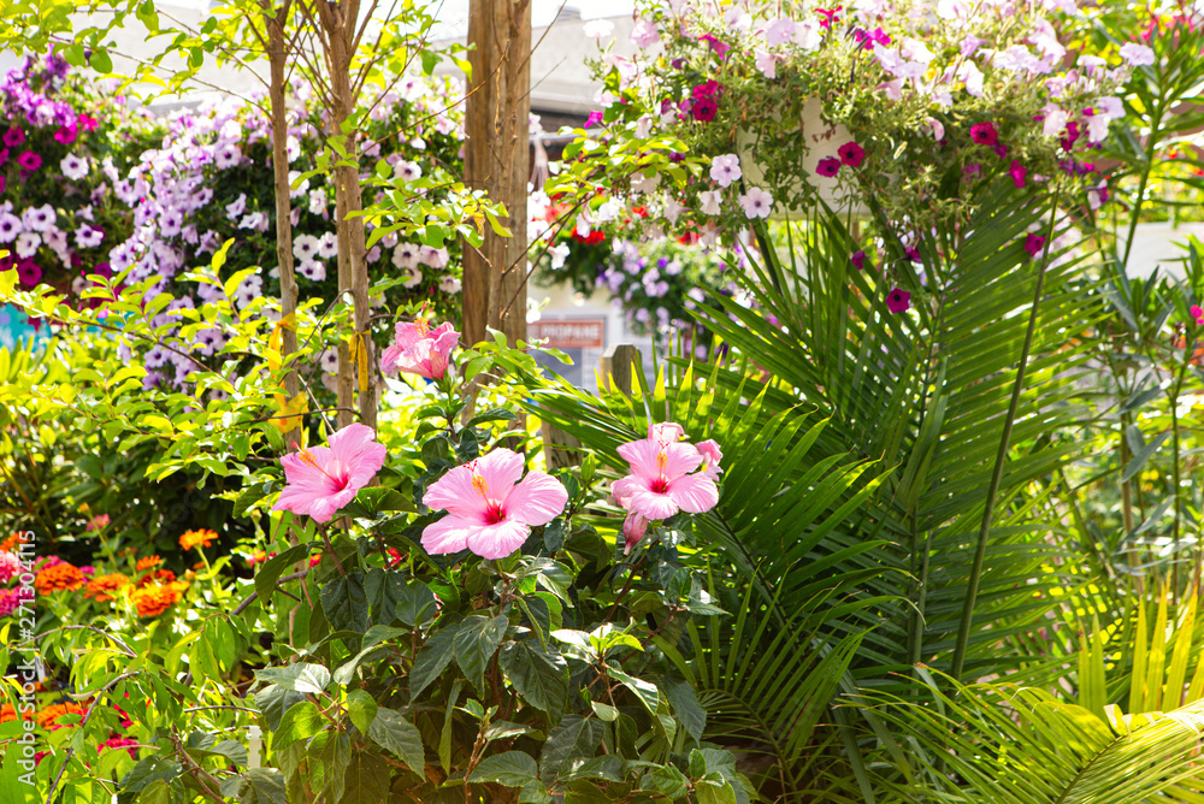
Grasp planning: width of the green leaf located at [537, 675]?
0.2 ft

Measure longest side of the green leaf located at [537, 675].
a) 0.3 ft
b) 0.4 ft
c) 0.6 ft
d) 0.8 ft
a)

